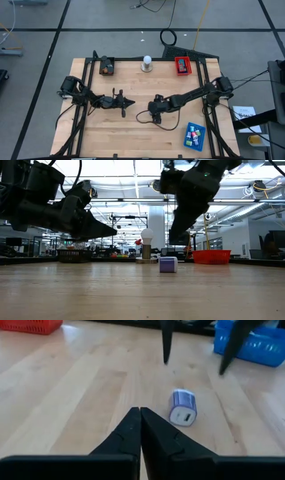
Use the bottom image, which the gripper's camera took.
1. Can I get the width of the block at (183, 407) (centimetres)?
2.9 cm
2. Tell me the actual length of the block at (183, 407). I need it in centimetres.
4.4 cm
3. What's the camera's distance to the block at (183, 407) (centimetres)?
21.9 cm
